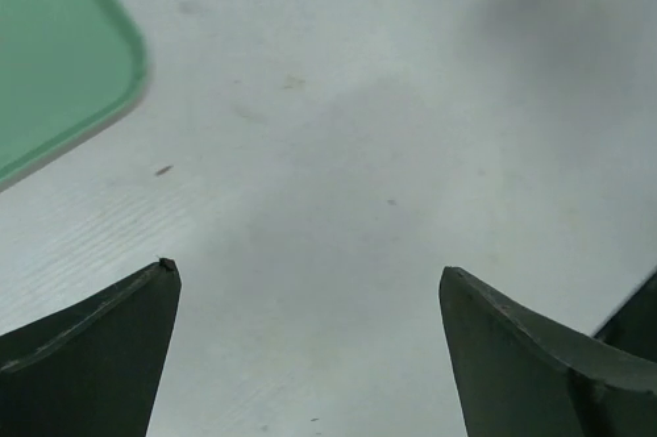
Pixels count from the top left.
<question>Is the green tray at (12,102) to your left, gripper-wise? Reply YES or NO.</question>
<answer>YES</answer>
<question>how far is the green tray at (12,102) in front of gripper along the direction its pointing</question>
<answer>Around 199 millimeters forward.</answer>
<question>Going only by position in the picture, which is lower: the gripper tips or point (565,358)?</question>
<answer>Point (565,358) is lower in the picture.</answer>
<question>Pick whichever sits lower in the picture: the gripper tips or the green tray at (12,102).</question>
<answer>In the picture, the gripper tips appear lower than the green tray at (12,102).</answer>
